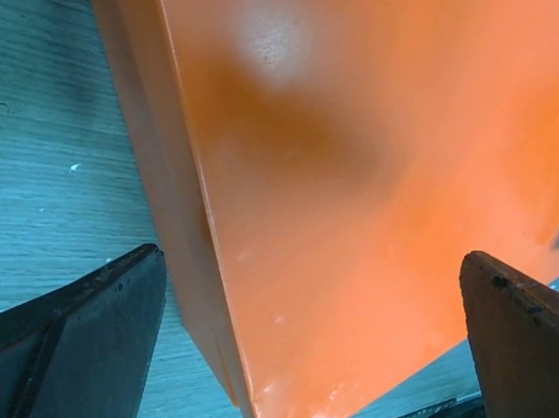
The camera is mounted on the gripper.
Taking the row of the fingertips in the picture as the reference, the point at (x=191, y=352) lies below it.
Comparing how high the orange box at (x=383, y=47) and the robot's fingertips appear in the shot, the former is higher.
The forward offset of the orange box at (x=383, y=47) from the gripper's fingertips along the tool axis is 1.1 in.
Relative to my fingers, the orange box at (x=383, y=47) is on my right.
